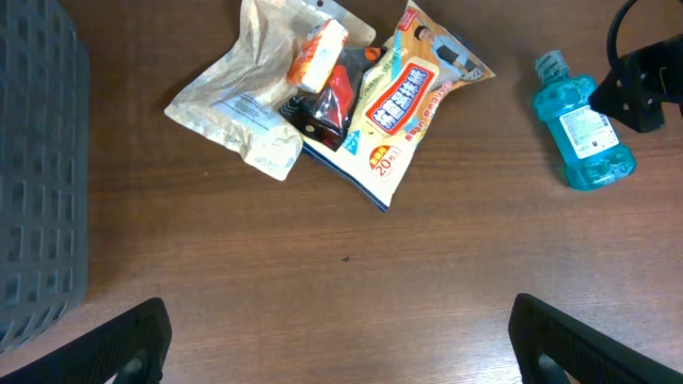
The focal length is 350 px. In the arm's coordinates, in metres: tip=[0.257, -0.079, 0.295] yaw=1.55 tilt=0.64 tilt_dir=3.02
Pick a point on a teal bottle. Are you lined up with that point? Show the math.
Teal bottle: at (599, 158)
Where the gripper would land if it went straight down: (319, 269)
Gap right in the picture ≈ 0.325 m
Gap up in the picture ≈ 0.131 m
Picture right, in the arm's axes = (cos(yaw), sin(yaw)) = (cos(1.55), sin(1.55)) = (0.021, 1.000)
Picture up, in the arm's axes = (-sin(yaw), cos(yaw)) = (-1.000, 0.021)
Move = gap right × picture right + gap up × picture up = 0.325 × (0.021, 1.000) + 0.131 × (-1.000, 0.021) = (-0.124, 0.328) m
Target = tip + move = (0.257, -0.079) + (-0.124, 0.328) = (0.133, 0.249) m
Distance to move = √((-0.124)² + 0.328²) = 0.351 m
Lined up (within 0.02 m)? 0.351 ≥ 0.02, so no
